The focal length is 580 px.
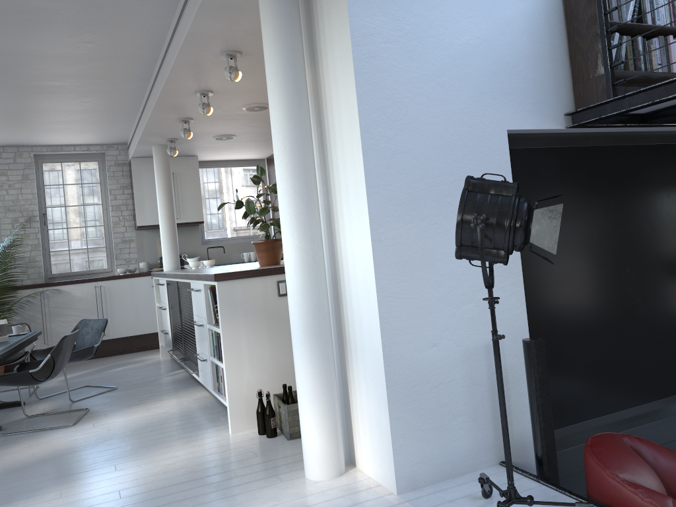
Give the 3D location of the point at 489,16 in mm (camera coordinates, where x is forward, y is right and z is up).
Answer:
(3474, 900, 1266)

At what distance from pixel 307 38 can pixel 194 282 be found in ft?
8.54

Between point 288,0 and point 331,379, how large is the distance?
222cm

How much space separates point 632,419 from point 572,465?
0.64 meters

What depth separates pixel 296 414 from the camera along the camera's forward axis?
4101 millimetres

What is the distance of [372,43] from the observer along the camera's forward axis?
3140 mm

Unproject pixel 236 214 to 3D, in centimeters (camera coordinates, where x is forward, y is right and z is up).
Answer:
(1031, -180, 28)

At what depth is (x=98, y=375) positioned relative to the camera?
732cm

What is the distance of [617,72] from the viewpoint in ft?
11.4

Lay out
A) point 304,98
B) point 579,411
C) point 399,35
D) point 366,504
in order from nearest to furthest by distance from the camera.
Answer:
point 366,504 → point 399,35 → point 304,98 → point 579,411

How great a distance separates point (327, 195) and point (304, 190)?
22 cm

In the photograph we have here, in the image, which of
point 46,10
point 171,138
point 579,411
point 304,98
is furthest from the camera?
point 171,138

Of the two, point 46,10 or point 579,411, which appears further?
point 46,10

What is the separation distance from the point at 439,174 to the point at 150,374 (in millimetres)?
5130

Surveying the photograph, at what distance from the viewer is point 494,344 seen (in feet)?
8.51

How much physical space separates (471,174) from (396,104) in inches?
23.5

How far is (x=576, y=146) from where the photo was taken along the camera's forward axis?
12.6 ft

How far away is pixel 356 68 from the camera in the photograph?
10.1 ft

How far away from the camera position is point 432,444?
313 centimetres

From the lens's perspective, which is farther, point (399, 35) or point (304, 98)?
point (304, 98)

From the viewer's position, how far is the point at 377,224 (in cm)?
308

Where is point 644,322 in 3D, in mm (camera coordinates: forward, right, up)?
(3995, 2094, -631)

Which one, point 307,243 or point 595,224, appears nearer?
point 307,243
